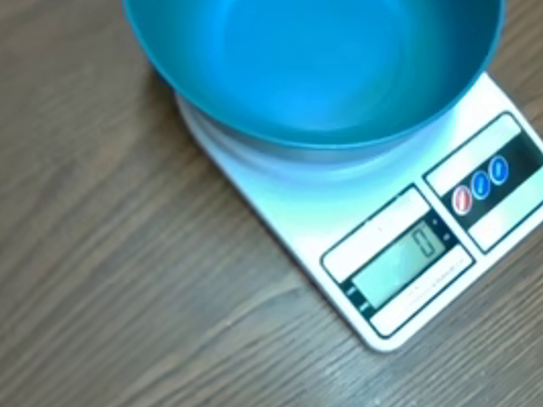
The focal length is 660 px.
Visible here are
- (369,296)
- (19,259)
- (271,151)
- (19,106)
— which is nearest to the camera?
(271,151)

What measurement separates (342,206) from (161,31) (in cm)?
11.7

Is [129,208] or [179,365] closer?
[179,365]

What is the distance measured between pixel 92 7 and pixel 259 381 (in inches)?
9.14

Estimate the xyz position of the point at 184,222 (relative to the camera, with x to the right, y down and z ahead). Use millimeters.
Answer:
(-44, 11, 373)

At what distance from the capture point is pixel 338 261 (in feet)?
1.116

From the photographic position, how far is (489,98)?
0.366 m

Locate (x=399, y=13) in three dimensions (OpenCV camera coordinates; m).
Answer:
(0.070, -0.103, 0.361)

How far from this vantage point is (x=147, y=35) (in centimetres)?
30.0

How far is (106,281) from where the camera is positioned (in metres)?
0.365

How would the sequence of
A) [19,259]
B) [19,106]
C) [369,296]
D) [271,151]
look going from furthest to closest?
[19,106], [19,259], [369,296], [271,151]

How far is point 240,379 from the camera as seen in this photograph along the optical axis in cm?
34.5

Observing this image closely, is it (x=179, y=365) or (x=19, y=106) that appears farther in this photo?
(x=19, y=106)

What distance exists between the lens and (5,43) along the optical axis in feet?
1.342

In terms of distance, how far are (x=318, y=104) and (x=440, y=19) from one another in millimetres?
78

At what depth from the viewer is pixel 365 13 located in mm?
364

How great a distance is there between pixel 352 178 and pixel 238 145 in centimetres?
6.0

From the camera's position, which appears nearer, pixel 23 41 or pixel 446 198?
pixel 446 198

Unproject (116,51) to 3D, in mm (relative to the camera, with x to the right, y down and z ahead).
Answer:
(-83, -83, 406)

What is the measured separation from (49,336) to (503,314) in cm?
23.6

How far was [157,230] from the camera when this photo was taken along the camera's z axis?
0.372m

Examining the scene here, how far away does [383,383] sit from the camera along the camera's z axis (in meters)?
0.341

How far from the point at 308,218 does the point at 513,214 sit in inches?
4.49
